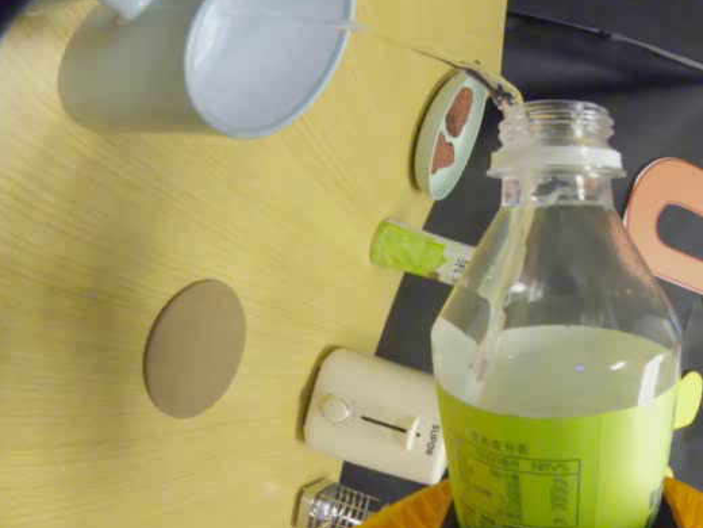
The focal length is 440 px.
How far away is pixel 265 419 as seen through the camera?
495 mm

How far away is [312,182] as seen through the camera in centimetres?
46.9

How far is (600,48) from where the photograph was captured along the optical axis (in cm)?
76.9

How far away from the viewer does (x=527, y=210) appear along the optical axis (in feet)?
0.32

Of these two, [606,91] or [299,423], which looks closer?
[299,423]

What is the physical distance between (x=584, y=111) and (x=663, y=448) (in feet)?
0.33

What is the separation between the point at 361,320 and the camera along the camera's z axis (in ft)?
2.24

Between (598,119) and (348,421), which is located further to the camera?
(348,421)

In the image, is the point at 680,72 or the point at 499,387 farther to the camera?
the point at 680,72

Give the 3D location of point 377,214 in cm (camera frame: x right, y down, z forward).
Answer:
(3.5, -7.9, 62.6)

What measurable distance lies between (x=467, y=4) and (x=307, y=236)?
473 mm

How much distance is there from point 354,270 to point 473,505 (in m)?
0.53

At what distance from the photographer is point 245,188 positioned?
368 mm

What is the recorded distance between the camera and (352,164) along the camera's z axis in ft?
1.73

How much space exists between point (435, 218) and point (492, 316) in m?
0.73

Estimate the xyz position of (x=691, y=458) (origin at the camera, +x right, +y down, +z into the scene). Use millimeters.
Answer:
(623, 449, 575)

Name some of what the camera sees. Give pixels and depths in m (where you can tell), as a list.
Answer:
- round coaster (196, 349): 0.361 m
- bench (93, 460)
- cup (218, 41)

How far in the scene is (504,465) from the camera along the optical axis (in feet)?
0.27
